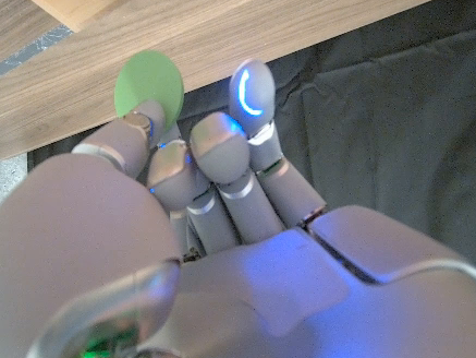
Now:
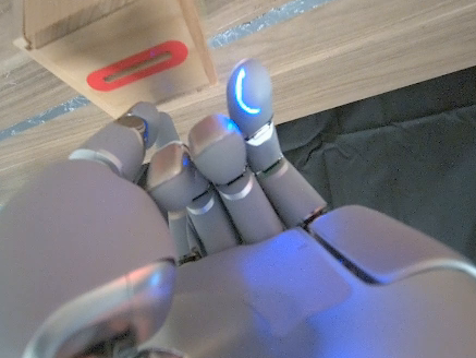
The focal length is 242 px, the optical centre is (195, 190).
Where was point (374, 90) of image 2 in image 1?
[352, 22]
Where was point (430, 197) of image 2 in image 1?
[402, 132]
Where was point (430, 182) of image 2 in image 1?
[404, 118]
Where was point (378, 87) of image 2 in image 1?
[356, 20]
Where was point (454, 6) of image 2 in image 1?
out of view
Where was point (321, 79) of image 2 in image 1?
[291, 9]
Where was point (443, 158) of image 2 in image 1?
[419, 93]
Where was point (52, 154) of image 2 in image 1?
[37, 101]
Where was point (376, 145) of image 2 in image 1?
[353, 83]
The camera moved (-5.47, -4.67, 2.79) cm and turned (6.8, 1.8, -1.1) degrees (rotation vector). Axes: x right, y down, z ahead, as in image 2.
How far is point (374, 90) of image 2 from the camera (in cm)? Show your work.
Match in image 1: (352, 22)
Lens distortion: small, but non-square pixels can throw off triangulation
Depth by eye ≈ 43.1 cm
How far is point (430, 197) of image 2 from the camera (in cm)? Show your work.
Match in image 1: (402, 132)
Lens distortion: small
With the camera's turn undone = (402, 132) rotated by (-6.8, -1.8, 1.1) degrees = (386, 166)
Parallax in x = 386 - 430 = -44 px
Pixels from centre = 386 - 195 = 191 px
Depth = (focal length · move right - pixels from centre · move ahead) / parallax = (242 · (-5.47) - 191 · 2.79) / (-44) = (-1323.74 - 532.89) / (-44) = -1856.63 / (-44) = 42.2 cm
